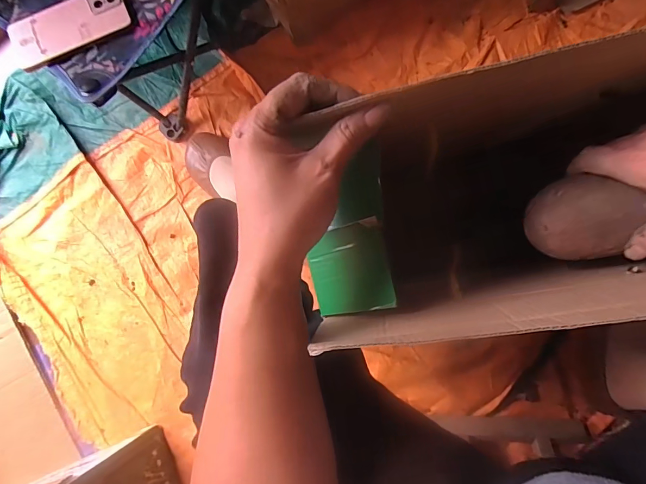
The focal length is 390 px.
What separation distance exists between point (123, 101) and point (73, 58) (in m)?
0.22

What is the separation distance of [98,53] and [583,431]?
2.899 ft

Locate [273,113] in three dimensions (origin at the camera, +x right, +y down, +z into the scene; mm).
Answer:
(-27, -69, 207)

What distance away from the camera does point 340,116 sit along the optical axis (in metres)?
0.22

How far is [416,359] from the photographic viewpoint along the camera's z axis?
62.8 centimetres

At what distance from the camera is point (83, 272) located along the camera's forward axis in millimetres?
740

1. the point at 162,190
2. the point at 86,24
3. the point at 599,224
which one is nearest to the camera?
the point at 599,224

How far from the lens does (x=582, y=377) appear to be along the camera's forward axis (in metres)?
0.62

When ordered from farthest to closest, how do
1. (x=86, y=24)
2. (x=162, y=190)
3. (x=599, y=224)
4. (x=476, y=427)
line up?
(x=162, y=190) → (x=476, y=427) → (x=86, y=24) → (x=599, y=224)

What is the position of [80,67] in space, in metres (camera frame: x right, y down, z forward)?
(-0.325, -0.235, 0.516)

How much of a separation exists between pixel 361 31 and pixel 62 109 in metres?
0.58

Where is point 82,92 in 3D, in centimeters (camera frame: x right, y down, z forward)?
(-31.2, -19.4, 50.0)

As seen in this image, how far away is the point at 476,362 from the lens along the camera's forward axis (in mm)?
618

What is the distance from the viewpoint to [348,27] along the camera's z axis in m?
0.66

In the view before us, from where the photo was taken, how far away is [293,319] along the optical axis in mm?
233

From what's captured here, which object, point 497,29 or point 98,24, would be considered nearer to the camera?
point 98,24

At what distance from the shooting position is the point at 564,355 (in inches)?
24.72

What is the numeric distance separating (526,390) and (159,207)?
707mm

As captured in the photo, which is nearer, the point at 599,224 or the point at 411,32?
the point at 599,224

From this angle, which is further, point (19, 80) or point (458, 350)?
point (19, 80)

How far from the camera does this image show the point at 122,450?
2.004ft

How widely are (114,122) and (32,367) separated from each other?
48.6 cm

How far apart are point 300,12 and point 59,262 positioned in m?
0.63
